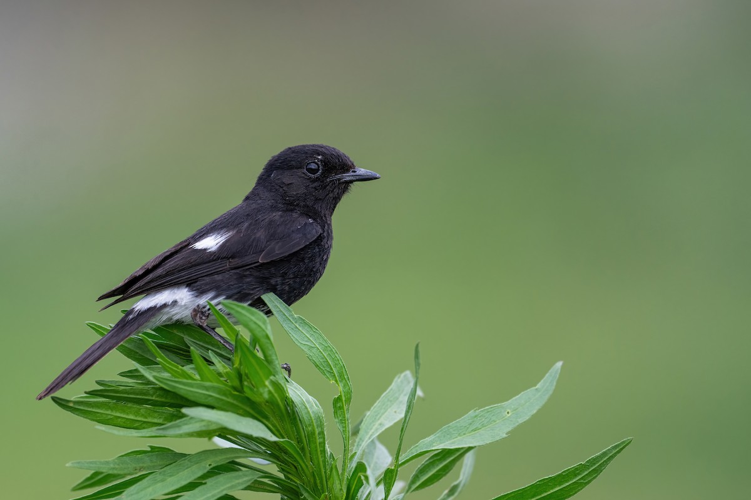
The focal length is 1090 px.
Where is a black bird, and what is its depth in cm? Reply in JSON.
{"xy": [238, 252], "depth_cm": 34.6}
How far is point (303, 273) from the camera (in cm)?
35.6
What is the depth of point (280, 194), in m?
0.392
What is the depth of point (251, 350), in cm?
21.6
